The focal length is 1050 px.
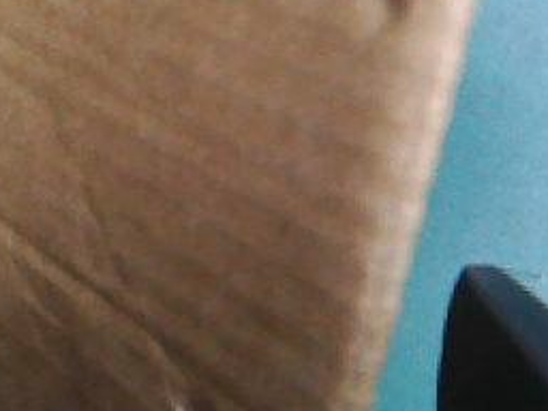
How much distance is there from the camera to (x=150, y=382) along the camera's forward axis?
113 millimetres

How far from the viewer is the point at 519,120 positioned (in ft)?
0.639

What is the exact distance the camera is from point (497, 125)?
0.641ft

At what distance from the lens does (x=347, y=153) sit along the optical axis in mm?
90

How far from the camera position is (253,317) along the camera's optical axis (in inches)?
3.95

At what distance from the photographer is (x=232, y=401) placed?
0.104 metres

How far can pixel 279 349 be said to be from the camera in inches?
3.87

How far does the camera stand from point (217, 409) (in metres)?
0.105

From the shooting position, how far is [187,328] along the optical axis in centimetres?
10.8

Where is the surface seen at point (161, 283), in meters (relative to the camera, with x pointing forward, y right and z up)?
(0.110, -0.012, -0.008)
